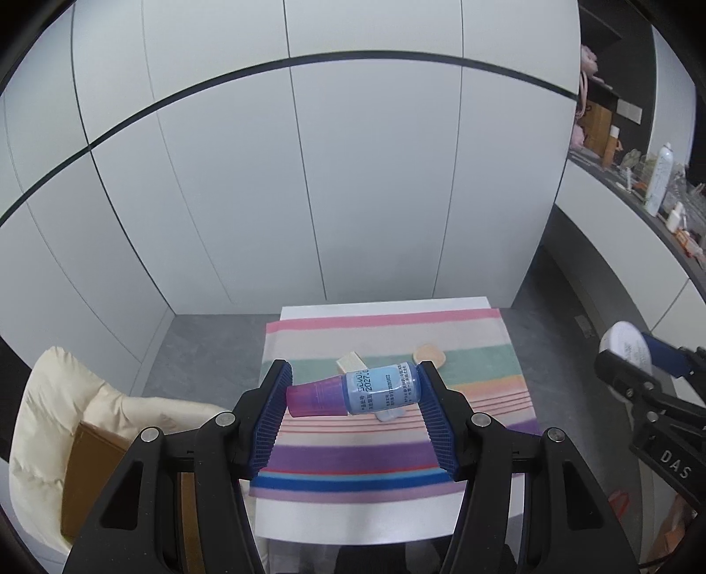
Estimate how far the spot at pixel x=245, y=185 lies from the spot at pixel x=271, y=141 in the physical scene. In centimetres, please. Answer in a sentence.

Between the spot at pixel x=271, y=141 and the spot at pixel x=245, y=185, the distance is 17.9 cm.

Along the viewing direction, how far away is the spot at pixel x=245, y=185? In centimetres, please. Answer in a sentence.

Measured from the camera, the spot at pixel x=245, y=185 is 79.1 cm away.

Tell me which of the spot at pixel x=336, y=313 and the spot at pixel x=583, y=296 is more distant from the lens. Answer in a sentence.

Between the spot at pixel x=336, y=313 and the spot at pixel x=583, y=296, the object deeper in the scene is the spot at pixel x=583, y=296.

Could you estimate how far the spot at pixel x=204, y=354 is from the camera? In centimetres, please. Answer in a sentence.

From the lens, the spot at pixel x=204, y=354 is about 112.5 cm away.

Need depth of the spot at pixel x=368, y=109 from the camera. In centimetres, please. Answer in a sentence.

The distance between the camera and the spot at pixel x=368, y=109 comes out to 61.7 cm.

How far does the spot at pixel x=301, y=363 sit from the spot at pixel x=204, y=354? In centimetres, please. Answer in a sentence.

The distance of the spot at pixel x=204, y=354 from the spot at pixel x=301, y=363 is about 81.0 cm.

